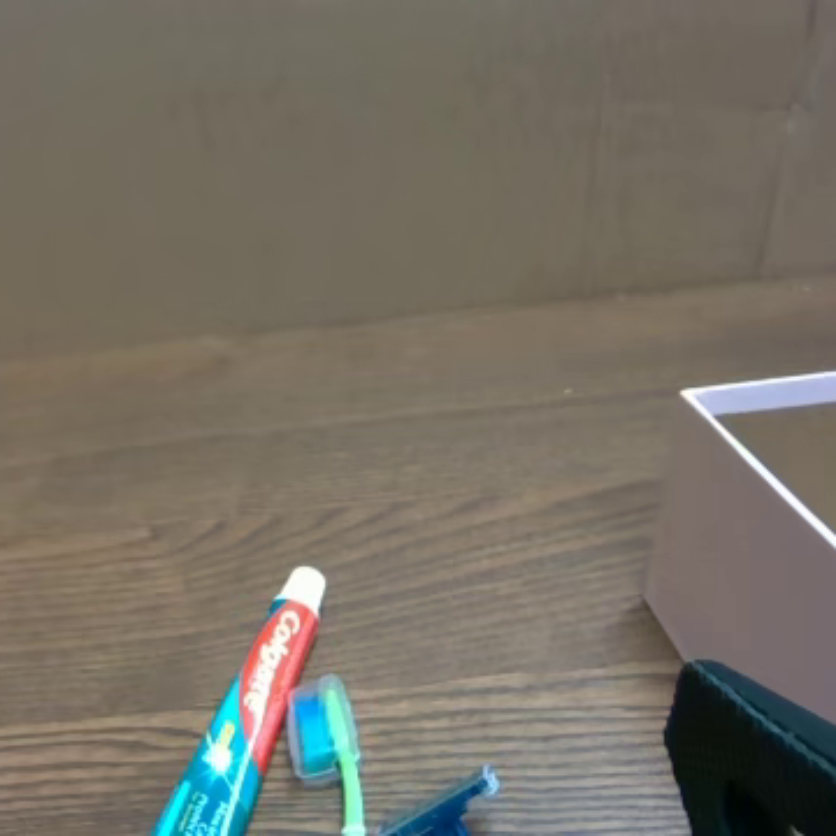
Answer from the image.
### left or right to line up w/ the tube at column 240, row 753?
The tube at column 240, row 753 is positioned to the gripper's left.

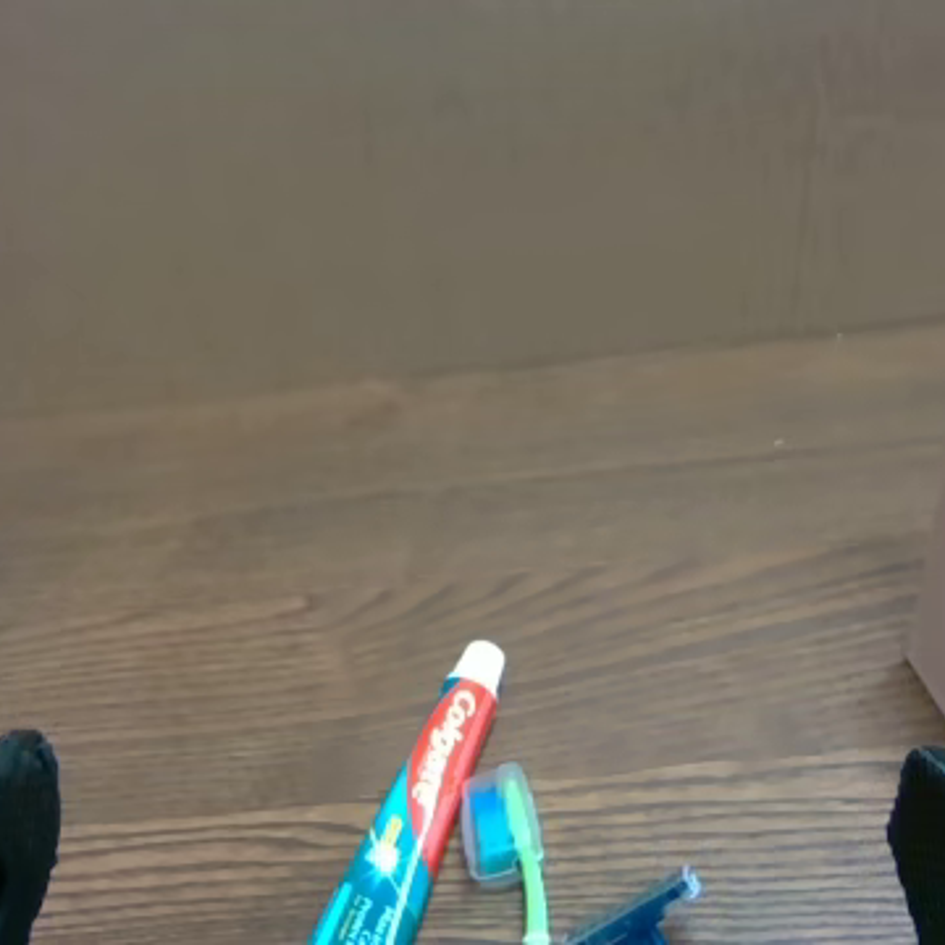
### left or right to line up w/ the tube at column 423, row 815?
The tube at column 423, row 815 is positioned to the gripper's left.

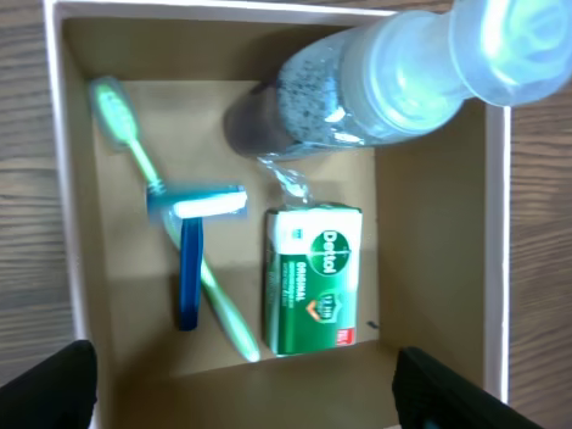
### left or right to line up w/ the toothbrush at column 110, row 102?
The toothbrush at column 110, row 102 is positioned to the gripper's left.

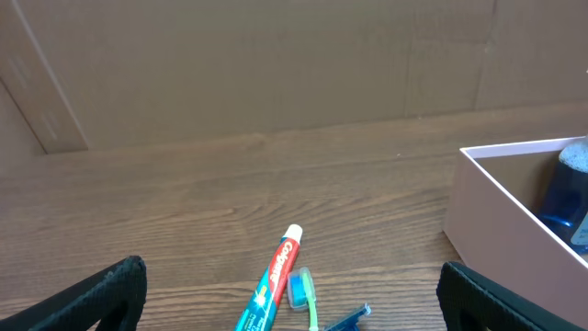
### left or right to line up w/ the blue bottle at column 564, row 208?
The blue bottle at column 564, row 208 is positioned to the gripper's right.

